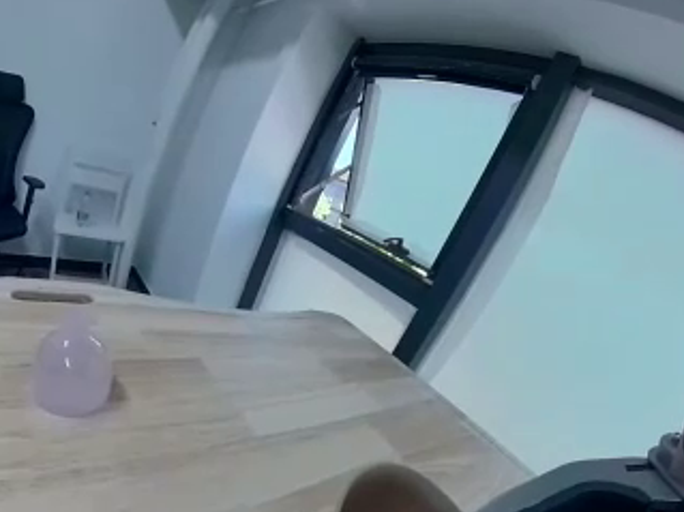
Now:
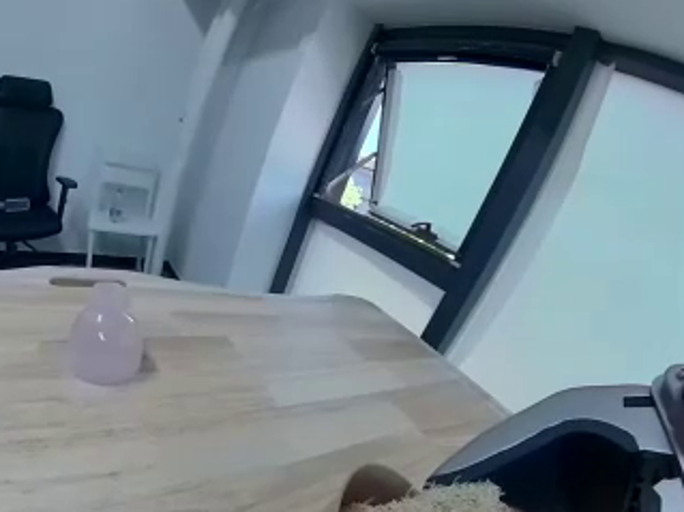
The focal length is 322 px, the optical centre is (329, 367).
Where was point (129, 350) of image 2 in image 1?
[98, 379]
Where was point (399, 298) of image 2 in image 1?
[371, 314]
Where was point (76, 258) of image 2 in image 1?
[39, 262]
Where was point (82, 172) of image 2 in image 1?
[50, 172]
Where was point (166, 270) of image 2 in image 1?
[133, 279]
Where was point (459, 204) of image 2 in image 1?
[432, 221]
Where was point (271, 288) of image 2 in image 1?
[240, 300]
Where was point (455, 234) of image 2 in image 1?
[428, 251]
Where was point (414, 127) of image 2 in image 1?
[390, 142]
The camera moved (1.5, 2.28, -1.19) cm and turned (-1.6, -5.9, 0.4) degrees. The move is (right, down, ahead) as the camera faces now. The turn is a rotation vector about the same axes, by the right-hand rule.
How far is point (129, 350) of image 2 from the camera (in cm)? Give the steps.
In image 1: (98, 379)
Lens distortion: too large to triangulate
Estimated depth ≈ 30.5 cm
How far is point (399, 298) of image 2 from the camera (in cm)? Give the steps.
In image 1: (371, 314)
Lens distortion: small
With the camera's turn undone = (371, 314) rotated by (1.6, 5.9, -0.4) degrees = (405, 303)
Disparity in x = 405 − 399 = 6 px, too small to triangulate
Estimated depth ≈ 120.9 cm
